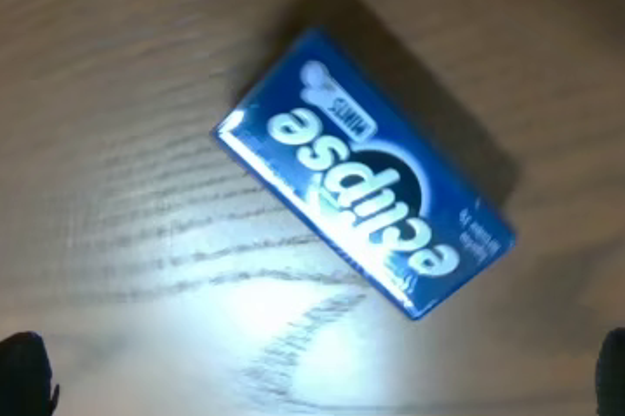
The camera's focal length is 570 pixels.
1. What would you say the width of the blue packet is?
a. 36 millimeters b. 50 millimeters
a.
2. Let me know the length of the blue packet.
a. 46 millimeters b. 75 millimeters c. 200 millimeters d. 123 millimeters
b.
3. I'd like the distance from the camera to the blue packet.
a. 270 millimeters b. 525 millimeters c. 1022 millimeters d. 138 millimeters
d.
